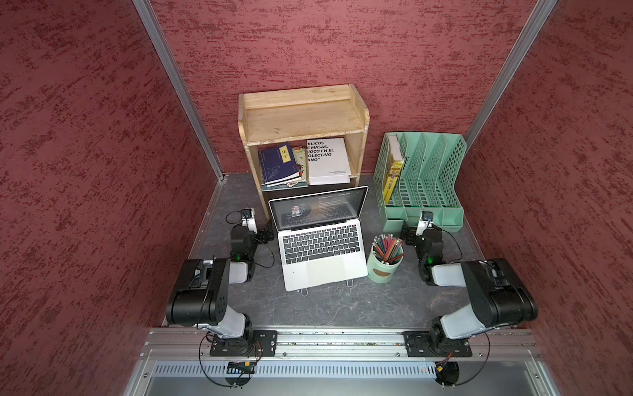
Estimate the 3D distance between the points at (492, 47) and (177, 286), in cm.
115.5
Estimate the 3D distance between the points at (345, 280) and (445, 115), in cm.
79.8
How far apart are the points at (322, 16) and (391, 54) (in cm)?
26.3
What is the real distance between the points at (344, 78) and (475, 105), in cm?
56.3
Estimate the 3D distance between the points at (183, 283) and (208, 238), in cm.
57.1
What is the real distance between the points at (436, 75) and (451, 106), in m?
0.167
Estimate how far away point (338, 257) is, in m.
0.878
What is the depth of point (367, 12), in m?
0.730
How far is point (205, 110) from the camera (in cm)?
98.9
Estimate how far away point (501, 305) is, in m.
0.451
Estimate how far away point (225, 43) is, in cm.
80.2
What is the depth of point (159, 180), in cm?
81.1
